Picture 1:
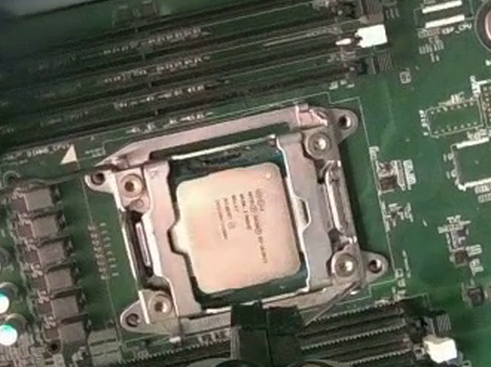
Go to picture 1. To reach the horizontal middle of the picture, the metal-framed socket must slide left.
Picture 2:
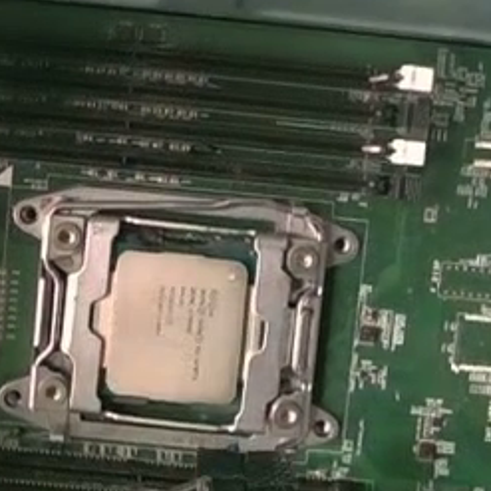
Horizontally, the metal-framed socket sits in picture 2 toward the left.
